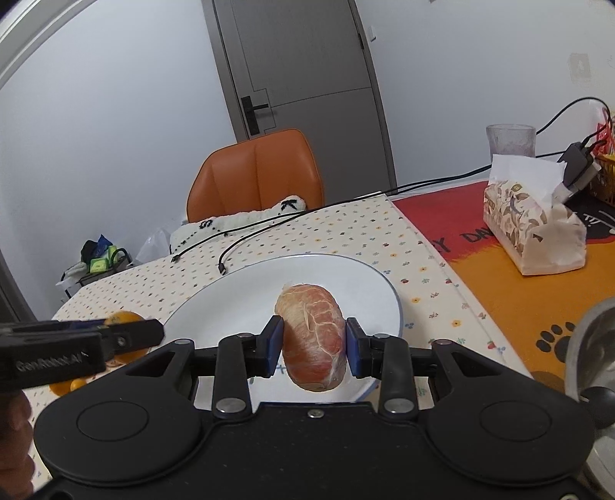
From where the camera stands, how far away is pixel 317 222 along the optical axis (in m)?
0.467

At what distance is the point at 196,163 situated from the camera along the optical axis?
155.4 centimetres

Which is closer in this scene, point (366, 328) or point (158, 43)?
point (366, 328)

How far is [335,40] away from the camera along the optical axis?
1328 mm

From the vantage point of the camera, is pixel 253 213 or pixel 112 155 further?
pixel 112 155

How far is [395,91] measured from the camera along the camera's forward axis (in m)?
1.279

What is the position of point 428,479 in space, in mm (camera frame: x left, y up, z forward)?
(-19, -38, 35)

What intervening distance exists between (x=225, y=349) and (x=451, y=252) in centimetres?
28.7

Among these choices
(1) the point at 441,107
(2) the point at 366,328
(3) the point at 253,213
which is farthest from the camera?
(1) the point at 441,107

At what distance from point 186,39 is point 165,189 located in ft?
3.121

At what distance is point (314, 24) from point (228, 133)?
840mm

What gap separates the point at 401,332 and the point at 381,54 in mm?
1595

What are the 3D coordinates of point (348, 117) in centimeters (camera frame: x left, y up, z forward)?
(-18.8, 80.1, 154.5)

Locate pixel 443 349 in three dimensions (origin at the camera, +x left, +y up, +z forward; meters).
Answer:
(-0.041, -0.031, 0.083)

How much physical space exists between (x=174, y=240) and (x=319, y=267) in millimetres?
727

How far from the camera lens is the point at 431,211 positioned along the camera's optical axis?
411mm

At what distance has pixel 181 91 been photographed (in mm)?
1349

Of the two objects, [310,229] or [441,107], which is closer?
[310,229]

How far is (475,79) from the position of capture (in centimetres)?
67.9

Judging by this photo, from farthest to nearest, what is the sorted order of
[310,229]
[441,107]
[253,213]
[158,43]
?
[158,43]
[441,107]
[253,213]
[310,229]

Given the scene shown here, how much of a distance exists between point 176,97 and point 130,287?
143.2 cm

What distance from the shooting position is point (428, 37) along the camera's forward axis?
0.799 metres

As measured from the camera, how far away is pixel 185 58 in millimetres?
1262
